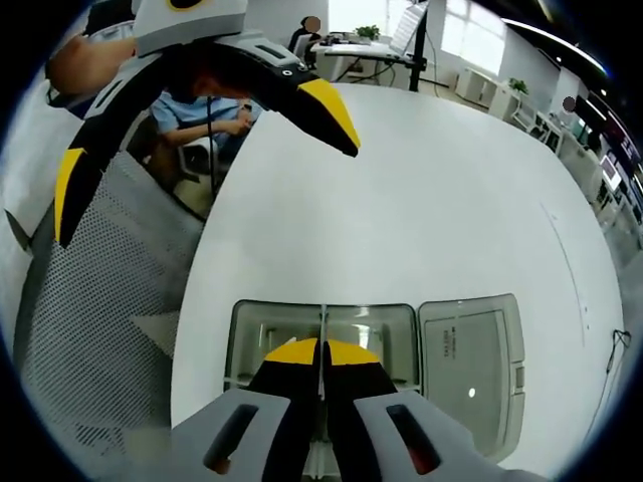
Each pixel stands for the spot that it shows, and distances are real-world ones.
From point 264,279 to point 334,200 it is 11.2 centimetres.
Between point 264,279 and point 224,140, the one that lies farther from the camera is point 224,140.
The camera sees point 184,208 at a depth of 20.0 centimetres.
From the lens, point 334,200 is about 22.8 centimetres away.
Measured point to point, point 224,329 and point 224,140 are 84.3 centimetres apart.
Point 224,329 lies at roughly 15.6 centimetres from the camera.
The scene depth at point 446,314 is 13.0 centimetres.
